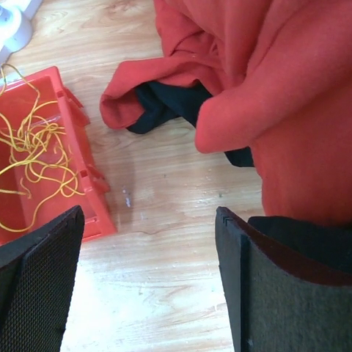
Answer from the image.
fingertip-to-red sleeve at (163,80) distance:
7.6 inches.
